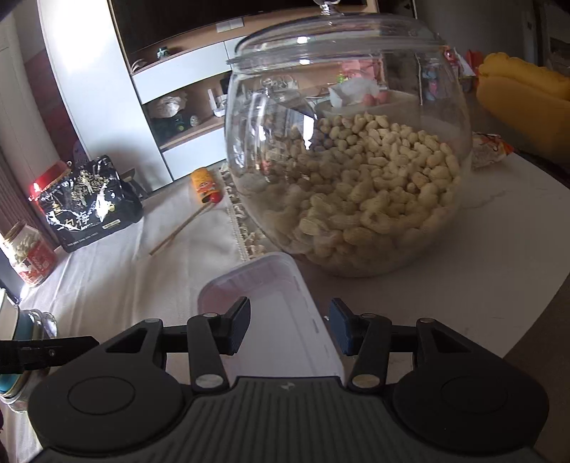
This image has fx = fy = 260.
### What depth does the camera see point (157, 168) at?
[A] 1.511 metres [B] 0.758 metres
[A]

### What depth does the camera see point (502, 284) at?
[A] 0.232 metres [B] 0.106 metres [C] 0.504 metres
[A]

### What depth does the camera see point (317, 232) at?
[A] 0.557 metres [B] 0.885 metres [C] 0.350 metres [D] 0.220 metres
[D]

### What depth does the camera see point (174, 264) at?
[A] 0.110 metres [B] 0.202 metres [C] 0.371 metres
[C]

